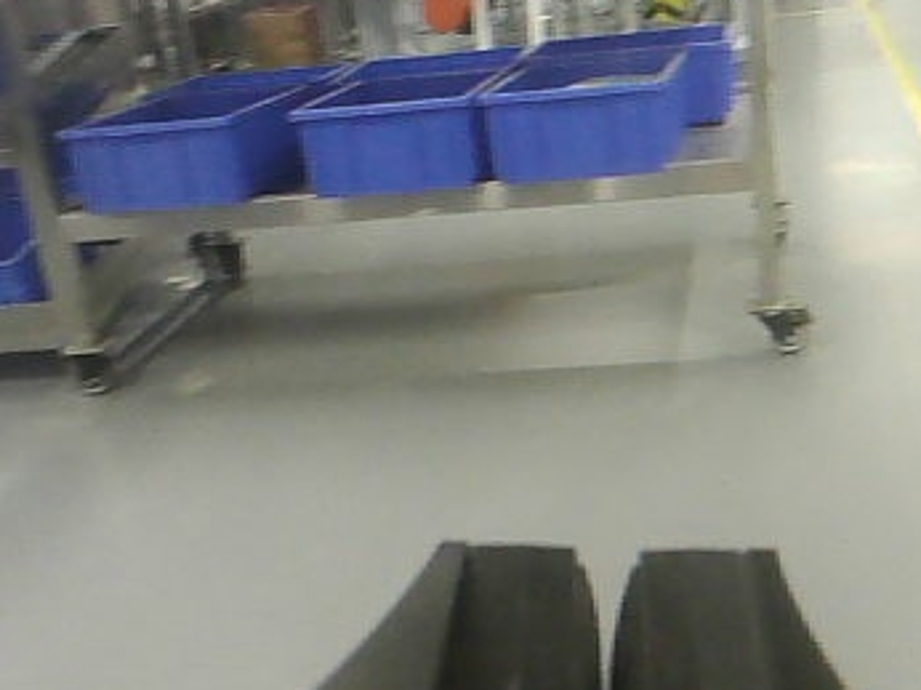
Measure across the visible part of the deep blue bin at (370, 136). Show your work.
Real size ≈ 33.6 cm
Edges: (301, 142), (481, 128)
Apparent size = sqrt((481 - 301)^2 + (142 - 128)^2) = 181 px
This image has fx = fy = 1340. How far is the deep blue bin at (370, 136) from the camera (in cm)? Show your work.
Depth = focal length * real size / apparent size = 1340 * 33.6 / 181 = 248.8 cm
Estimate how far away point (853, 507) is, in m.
2.025
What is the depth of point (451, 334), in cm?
292.9
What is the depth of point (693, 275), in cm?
311.8
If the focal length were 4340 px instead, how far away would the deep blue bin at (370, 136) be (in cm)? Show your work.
Depth = focal length * real size / apparent size = 4340 * 33.6 / 181 = 805.7 cm
